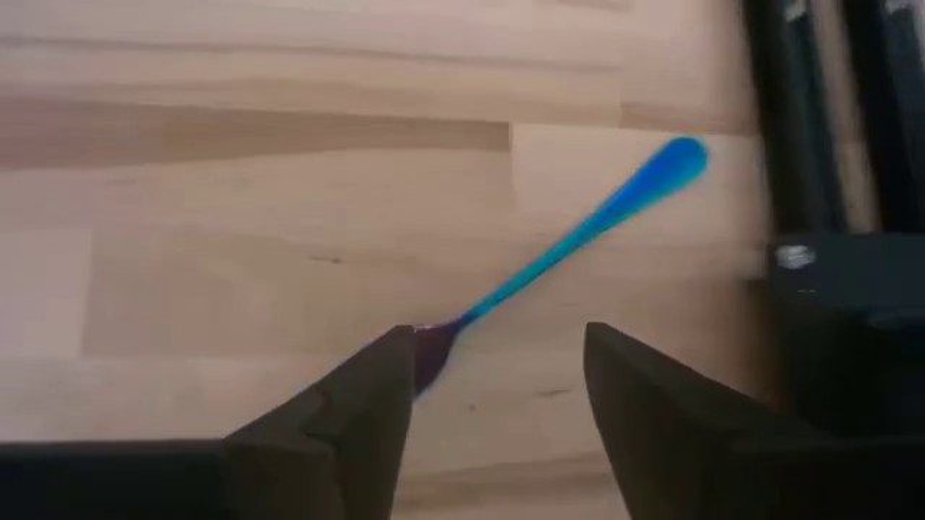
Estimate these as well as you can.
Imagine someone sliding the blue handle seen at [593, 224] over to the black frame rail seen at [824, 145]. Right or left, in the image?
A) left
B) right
B
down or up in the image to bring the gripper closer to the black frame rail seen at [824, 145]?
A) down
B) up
B
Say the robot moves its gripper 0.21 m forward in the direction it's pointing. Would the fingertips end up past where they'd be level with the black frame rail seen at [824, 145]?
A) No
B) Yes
B
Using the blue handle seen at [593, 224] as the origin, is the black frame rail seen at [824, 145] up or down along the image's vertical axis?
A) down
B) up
B
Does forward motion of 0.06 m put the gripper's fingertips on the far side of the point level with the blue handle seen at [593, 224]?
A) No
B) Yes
A
